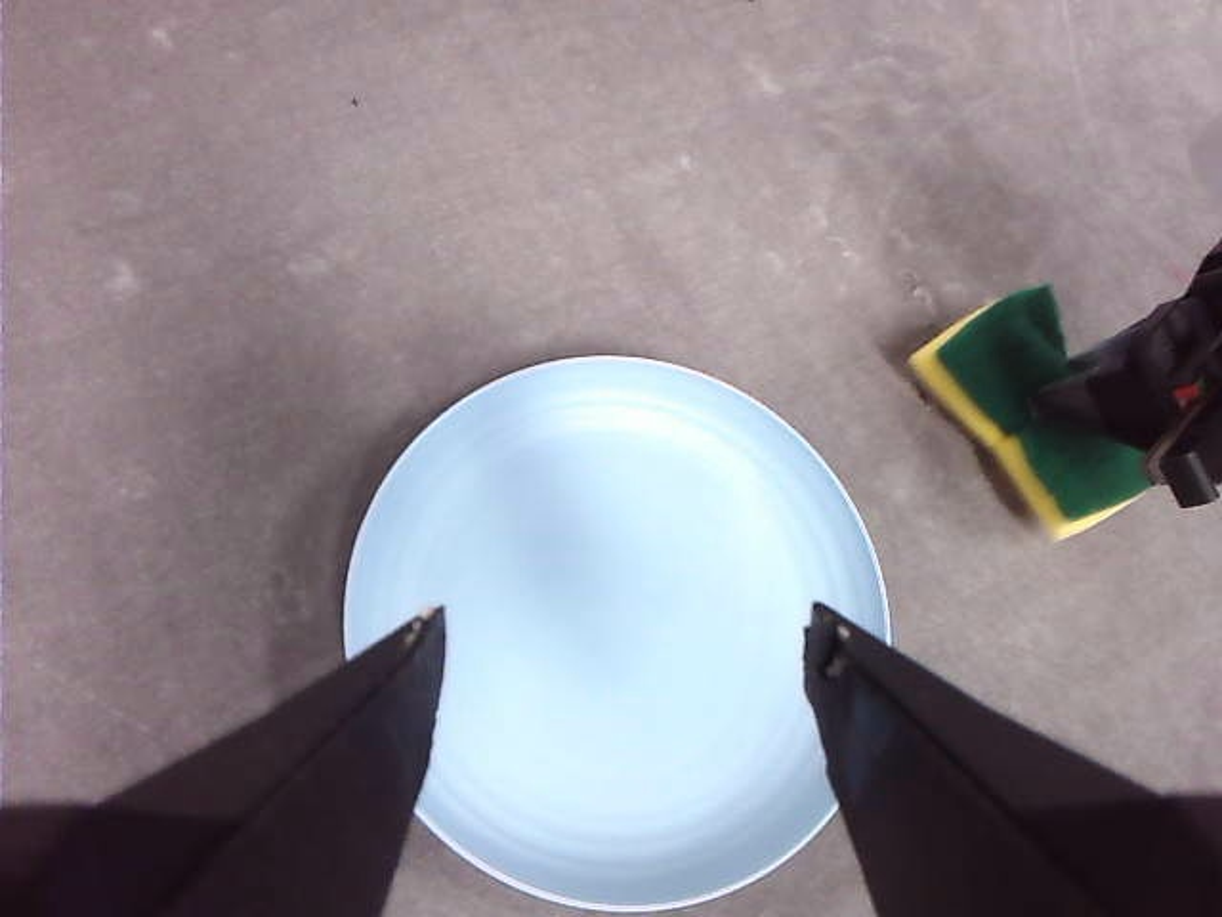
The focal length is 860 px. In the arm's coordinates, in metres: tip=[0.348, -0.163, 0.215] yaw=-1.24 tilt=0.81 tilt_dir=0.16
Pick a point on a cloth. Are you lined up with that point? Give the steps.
Cloth: pixel (1022, 392)
Spot straight below the gripper: (529, 767)
Gap right in the picture ≈ 0.207 m
Gap up in the picture ≈ 0.156 m
Picture right, in the arm's axes = (cos(yaw), sin(yaw)) = (cos(-1.24), sin(-1.24)) = (0.325, -0.946)
Picture up, in the arm's axes = (-sin(yaw), cos(yaw)) = (0.946, 0.325)
Move = gap right * picture right + gap up * picture up = 0.207 * (0.325, -0.946) + 0.156 * (0.946, 0.325) = (0.215, -0.145) m
New position = tip + move = (0.348, -0.163) + (0.215, -0.145) = (0.563, -0.308) m
Distance to move = sqrt(0.215^2 + (-0.145)^2) = 0.259 m
Lined up (within 0.02 m)? 0.259 >= 0.02, so no
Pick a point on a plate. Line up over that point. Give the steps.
Plate: pixel (613, 574)
Spot straight below the gripper: (529, 767)
Gap right in the picture ≈ 0.030 m
Gap up in the picture ≈ 0.072 m
Picture right, in the arm's axes = (cos(yaw), sin(yaw)) = (cos(-1.24), sin(-1.24)) = (0.325, -0.946)
Picture up, in the arm's axes = (-sin(yaw), cos(yaw)) = (0.946, 0.325)
Move = gap right * picture right + gap up * picture up = 0.030 * (0.325, -0.946) + 0.072 * (0.946, 0.325) = (0.078, -0.005) m
New position = tip + move = (0.348, -0.163) + (0.078, -0.005) = (0.426, -0.168) m
Distance to move = sqrt(0.078^2 + (-0.005)^2) = 0.078 m
Lined up already (within 0.02 m)? 0.078 >= 0.02, so no
